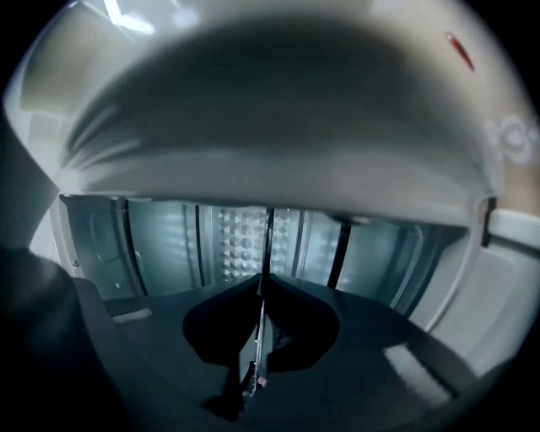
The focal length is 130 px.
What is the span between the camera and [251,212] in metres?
0.262

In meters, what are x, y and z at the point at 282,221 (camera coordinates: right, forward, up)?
(0.030, 0.263, -0.017)

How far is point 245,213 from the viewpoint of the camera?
0.865 feet

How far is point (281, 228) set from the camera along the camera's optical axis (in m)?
0.266

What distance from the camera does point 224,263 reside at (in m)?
0.287

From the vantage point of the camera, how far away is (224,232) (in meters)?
0.274

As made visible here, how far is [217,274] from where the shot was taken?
0.946ft

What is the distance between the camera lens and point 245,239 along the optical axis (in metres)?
0.275

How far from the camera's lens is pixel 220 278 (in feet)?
0.961

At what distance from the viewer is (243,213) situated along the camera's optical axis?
10.42 inches
